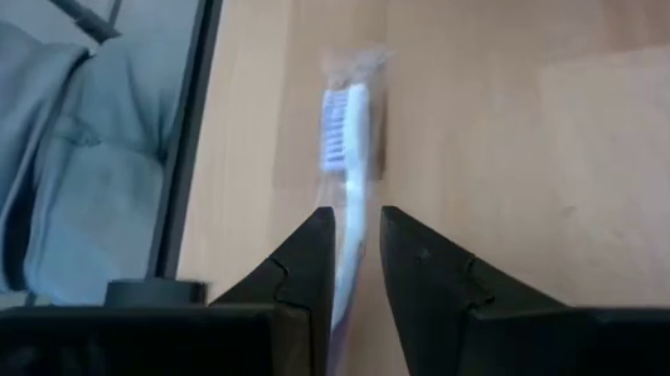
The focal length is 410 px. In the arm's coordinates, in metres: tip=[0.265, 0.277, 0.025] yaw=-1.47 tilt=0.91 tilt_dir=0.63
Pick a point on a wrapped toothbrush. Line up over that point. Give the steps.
Wrapped toothbrush: pixel (344, 176)
Spot straight below the gripper: (392, 236)
Gap right in the image ≈ -0.016 m
Gap up in the image ≈ 0.023 m
Image right, in the arm's axes = (cos(yaw), sin(yaw)) = (cos(-1.47), sin(-1.47)) = (0.101, -0.995)
Image up, in the arm's axes = (-sin(yaw), cos(yaw)) = (0.995, 0.101)
Move = gap right × image right + gap up × image up = -0.016 × (0.101, -0.995) + 0.023 × (0.995, 0.101) = (0.021, 0.018) m
New position = tip + move = (0.265, 0.277) + (0.021, 0.018) = (0.286, 0.295) m
Length of the move = √(0.021² + 0.018²) = 0.028 m
Lined up before the move (within 0.02 m)? 0.028 ≥ 0.02, so no
